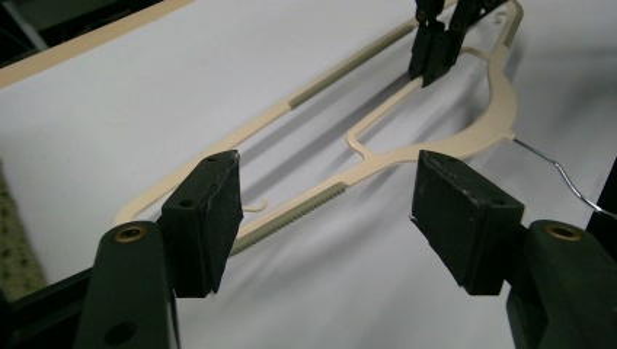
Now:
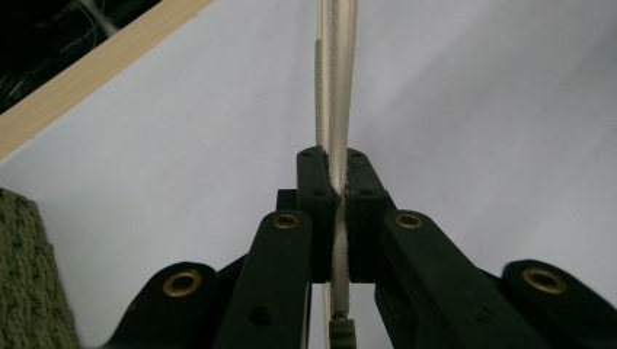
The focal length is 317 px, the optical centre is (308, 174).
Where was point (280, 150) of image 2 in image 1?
[218, 94]
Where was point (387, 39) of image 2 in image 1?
[304, 34]
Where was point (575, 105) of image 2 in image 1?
hidden
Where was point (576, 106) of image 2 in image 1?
hidden
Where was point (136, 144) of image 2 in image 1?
[96, 94]
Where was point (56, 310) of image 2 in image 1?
[4, 195]
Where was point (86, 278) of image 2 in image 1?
[36, 180]
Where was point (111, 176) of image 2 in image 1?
[70, 115]
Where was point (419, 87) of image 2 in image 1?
[324, 58]
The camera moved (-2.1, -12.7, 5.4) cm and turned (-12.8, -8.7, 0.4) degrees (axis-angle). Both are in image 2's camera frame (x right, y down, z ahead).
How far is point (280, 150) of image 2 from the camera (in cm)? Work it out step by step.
Match in image 1: (218, 94)
Lens distortion: small
Corrected for the turn = (218, 94) rotated by (12.8, 8.7, -0.4) degrees = (262, 17)
Disparity in y = 17 - 150 = -133 px
Pixels from centre = 17 - 174 = -157 px
Depth = (focal length · move down - pixels from centre · move ahead) / disparity = (317 · (-12.7) - (-157) · 5.4) / (-133) = (-4025.9 - (-847.8)) / (-133) = -3178.1 / (-133) = 23.9 cm
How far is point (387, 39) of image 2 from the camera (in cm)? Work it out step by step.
Match in image 1: (304, 34)
Lens distortion: small
Corrected for the turn = (304, 34) rotated by (12.8, 8.7, -0.4) degrees = (354, -64)
Disparity in y = -64 - 39 = -103 px
Pixels from centre = -64 - 174 = -238 px
Depth = (focal length · move down - pixels from centre · move ahead) / disparity = (317 · (-12.7) - (-238) · 5.4) / (-103) = (-4025.9 - (-1285.2)) / (-103) = -2740.7 / (-103) = 26.6 cm
